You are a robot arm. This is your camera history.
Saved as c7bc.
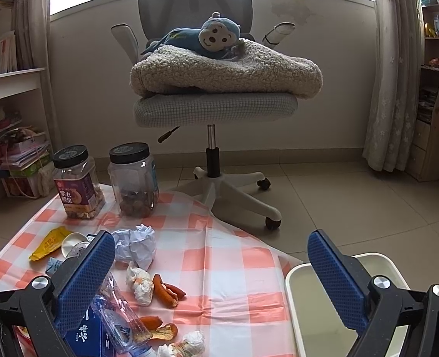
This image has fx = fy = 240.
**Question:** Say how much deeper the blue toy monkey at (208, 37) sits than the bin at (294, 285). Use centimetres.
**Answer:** 19.6 cm

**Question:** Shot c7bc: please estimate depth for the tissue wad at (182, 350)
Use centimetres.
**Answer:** 22.8 cm

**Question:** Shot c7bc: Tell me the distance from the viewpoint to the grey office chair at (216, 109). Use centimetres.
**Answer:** 56.3 cm

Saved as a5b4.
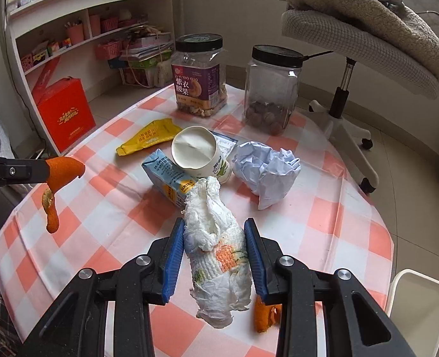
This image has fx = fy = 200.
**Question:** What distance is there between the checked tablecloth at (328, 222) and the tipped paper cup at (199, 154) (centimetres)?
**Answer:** 19.8 cm

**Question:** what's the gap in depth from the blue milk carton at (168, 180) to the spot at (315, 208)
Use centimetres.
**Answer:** 3.8 cm

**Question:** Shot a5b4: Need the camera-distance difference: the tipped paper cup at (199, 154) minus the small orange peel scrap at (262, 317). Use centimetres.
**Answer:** 6.2 cm

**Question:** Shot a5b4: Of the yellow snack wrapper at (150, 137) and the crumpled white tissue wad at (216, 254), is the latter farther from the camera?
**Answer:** nope

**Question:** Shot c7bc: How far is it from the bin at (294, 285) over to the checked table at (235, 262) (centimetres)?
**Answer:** 11.4 cm

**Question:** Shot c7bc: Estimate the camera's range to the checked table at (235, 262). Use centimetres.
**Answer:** 40.6 cm

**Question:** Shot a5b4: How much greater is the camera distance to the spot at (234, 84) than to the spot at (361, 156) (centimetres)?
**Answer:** 58.6 cm

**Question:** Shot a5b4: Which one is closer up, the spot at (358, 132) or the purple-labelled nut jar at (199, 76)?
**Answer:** the purple-labelled nut jar at (199, 76)

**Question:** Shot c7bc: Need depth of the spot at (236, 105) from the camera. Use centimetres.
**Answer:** 57.2 cm

